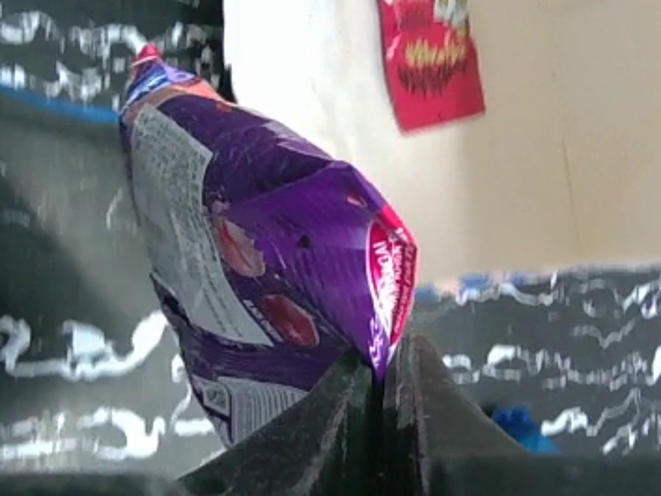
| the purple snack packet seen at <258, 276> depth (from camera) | 15 centimeters |
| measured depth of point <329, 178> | 14 centimeters |
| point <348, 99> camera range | 41 centimeters |
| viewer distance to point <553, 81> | 49 centimeters |
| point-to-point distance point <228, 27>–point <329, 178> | 24 centimeters |
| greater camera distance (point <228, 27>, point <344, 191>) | point <228, 27> |
